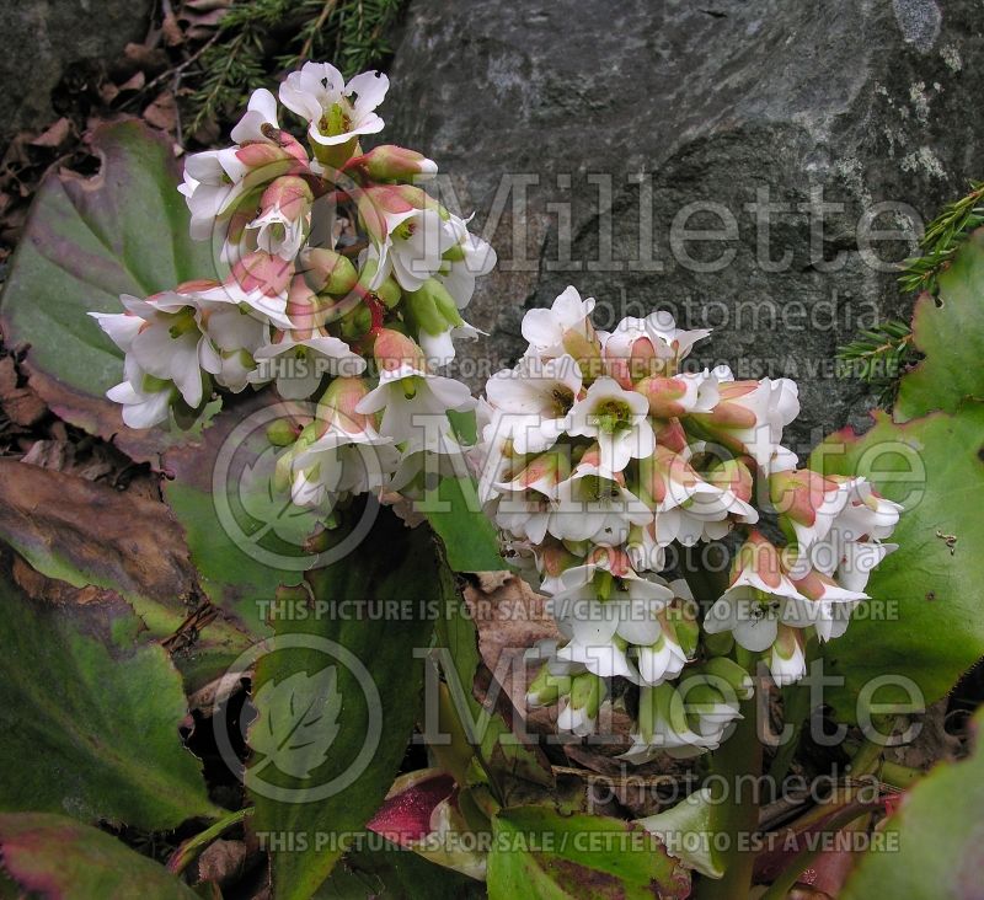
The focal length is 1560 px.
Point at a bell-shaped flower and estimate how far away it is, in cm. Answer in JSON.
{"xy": [609, 601], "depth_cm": 34.3}
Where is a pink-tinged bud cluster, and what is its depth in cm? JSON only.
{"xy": [658, 498], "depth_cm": 33.0}
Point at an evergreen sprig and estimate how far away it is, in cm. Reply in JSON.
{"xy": [880, 358], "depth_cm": 46.1}
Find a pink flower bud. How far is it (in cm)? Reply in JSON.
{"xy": [392, 164], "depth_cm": 35.1}
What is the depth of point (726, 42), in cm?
52.5
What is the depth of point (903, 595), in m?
0.405
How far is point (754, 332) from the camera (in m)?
0.492
